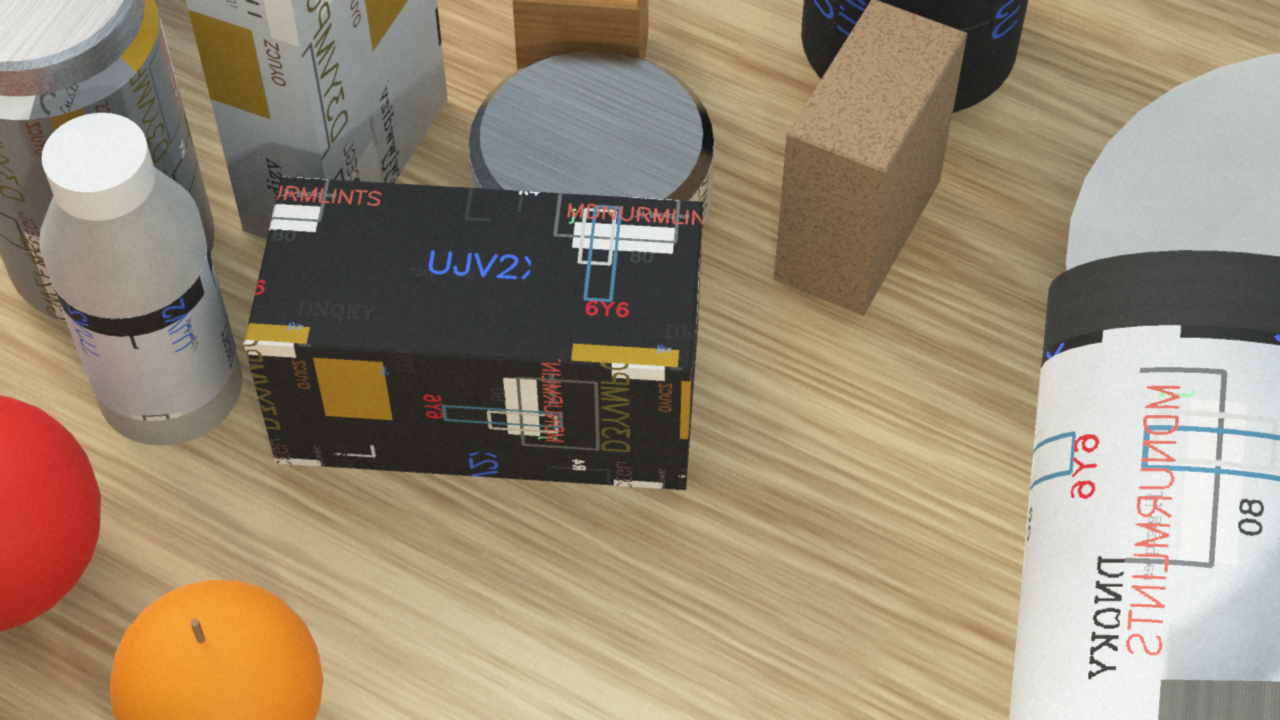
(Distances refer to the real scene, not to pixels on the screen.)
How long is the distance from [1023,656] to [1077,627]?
1.8cm

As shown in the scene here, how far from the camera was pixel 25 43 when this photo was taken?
614 millimetres

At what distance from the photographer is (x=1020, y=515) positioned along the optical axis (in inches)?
26.55

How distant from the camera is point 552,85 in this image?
0.734 metres

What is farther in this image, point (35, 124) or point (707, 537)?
point (707, 537)

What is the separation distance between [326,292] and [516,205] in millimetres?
66

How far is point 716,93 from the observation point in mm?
778

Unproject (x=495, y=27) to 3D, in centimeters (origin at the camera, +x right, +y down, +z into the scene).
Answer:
(-5.5, -12.7, 79.8)

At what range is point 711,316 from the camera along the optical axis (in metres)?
0.720

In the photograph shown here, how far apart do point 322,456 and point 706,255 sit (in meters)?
0.154

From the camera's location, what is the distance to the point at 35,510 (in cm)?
60.9

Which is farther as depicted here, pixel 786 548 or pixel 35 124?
pixel 786 548

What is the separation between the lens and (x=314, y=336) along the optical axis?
0.629 metres

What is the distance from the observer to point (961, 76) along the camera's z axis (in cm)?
74.9

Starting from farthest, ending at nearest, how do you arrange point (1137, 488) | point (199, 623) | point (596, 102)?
1. point (596, 102)
2. point (199, 623)
3. point (1137, 488)

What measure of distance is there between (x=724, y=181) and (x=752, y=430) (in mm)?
107

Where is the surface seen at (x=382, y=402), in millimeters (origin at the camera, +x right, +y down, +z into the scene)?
(-80, 13, 649)

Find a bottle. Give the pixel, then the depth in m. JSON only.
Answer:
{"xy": [136, 284], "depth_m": 0.621}
